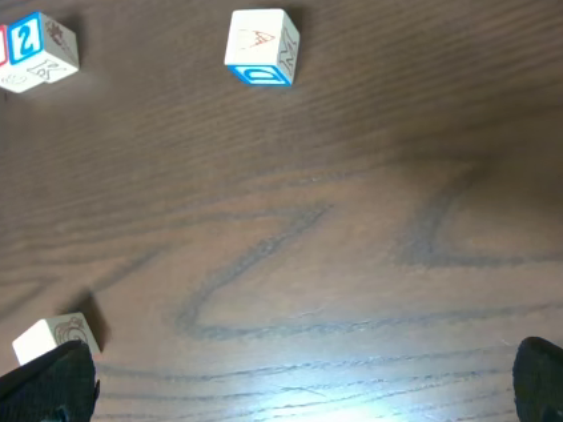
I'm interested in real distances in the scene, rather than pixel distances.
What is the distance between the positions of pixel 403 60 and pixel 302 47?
0.058m

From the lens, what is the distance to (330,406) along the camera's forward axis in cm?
22.2

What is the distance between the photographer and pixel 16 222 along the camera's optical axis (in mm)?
312

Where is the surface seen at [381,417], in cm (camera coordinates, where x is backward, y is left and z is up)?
(-21.2, -5.0, -10.3)

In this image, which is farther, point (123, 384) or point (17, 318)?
point (17, 318)

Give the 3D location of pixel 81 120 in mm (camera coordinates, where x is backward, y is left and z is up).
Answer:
(-300, 136, 62)

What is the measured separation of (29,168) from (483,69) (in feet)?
0.985

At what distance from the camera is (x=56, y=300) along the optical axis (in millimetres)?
293

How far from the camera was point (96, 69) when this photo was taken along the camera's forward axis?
0.300 metres

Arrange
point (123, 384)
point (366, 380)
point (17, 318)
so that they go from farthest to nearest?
1. point (17, 318)
2. point (123, 384)
3. point (366, 380)

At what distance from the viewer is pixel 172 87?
27.6 centimetres

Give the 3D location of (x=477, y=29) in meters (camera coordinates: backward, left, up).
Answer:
(-0.214, -0.099, 0.091)

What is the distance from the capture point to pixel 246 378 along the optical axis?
0.240 metres

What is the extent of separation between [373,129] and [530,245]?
95 mm

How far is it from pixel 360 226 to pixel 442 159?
54 millimetres

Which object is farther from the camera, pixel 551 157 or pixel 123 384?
pixel 123 384

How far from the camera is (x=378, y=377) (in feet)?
0.704

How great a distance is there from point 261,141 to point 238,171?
2.2 centimetres

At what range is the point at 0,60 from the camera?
290 mm

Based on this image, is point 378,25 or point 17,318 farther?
point 17,318

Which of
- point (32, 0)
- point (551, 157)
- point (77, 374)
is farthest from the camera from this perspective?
point (32, 0)

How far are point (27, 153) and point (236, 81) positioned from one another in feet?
0.553

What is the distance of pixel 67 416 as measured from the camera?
86 millimetres
